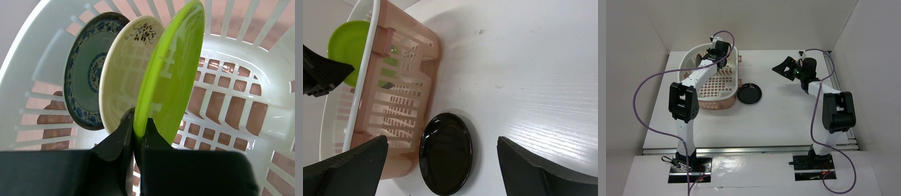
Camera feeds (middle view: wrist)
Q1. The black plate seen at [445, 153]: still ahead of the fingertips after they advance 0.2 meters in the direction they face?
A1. No

